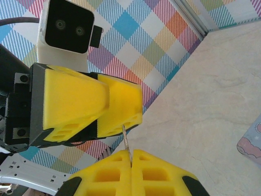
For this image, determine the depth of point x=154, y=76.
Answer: I'd estimate 781 mm.
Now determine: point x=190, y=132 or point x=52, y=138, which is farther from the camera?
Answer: Point x=190, y=132 is the farther one.
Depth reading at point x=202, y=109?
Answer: It's 467 mm away.
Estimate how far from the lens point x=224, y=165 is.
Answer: Somewhere near 329 mm.
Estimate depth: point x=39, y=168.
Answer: The depth is 408 mm.
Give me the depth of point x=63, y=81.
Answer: Somewhere near 86 mm.
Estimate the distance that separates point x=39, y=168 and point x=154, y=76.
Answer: Approximately 588 mm.
